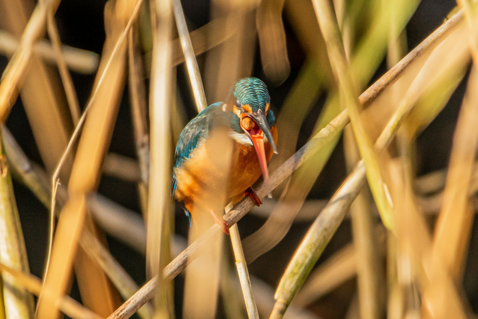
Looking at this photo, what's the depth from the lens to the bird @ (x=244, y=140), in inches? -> 8.5 inches
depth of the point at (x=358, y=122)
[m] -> 0.132 meters
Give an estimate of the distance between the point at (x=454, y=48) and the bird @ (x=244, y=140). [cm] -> 11.0 centimeters
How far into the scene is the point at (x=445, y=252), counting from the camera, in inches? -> 5.9 inches
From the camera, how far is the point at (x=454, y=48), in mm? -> 160 millimeters
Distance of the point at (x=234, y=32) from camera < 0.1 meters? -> no
